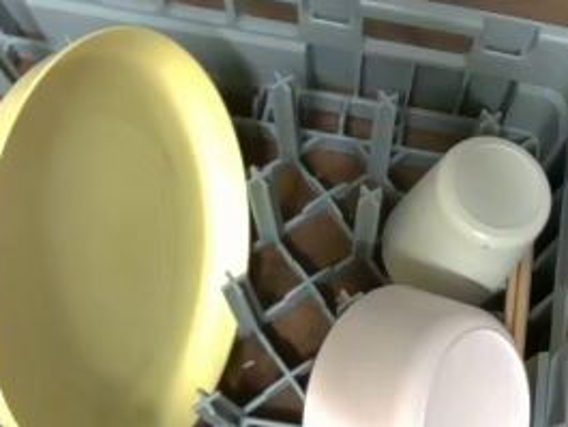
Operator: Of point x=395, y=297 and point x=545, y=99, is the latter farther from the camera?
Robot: Yes.
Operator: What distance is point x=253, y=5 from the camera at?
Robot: 16.1 in.
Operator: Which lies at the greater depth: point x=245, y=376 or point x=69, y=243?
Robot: Point x=245, y=376.
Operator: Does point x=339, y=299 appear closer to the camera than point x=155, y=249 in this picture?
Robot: No.
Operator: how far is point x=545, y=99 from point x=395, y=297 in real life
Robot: 6.4 in.
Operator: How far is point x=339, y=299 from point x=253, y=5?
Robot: 6.8 in.
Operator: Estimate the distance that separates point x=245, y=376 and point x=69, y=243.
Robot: 5.5 in.
